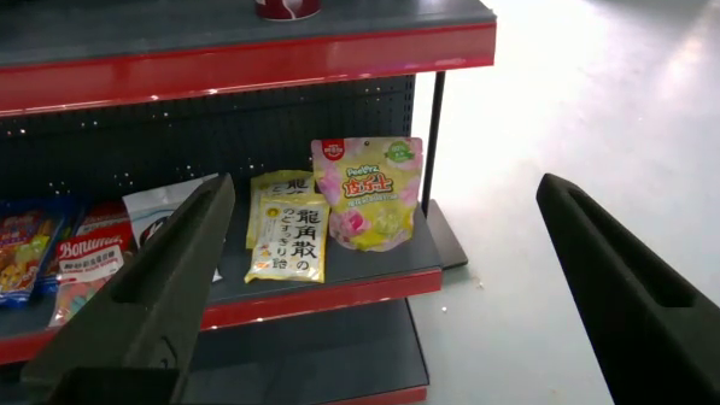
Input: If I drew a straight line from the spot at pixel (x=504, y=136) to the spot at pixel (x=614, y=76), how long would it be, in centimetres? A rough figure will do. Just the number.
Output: 86
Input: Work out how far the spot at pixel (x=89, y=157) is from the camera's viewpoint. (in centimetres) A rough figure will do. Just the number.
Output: 75
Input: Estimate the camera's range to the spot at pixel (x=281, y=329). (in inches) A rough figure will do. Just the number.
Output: 41
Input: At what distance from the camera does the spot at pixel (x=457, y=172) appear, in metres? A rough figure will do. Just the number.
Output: 1.68
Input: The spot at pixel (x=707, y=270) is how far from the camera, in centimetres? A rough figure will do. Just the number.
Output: 135
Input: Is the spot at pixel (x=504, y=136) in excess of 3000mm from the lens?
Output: No.
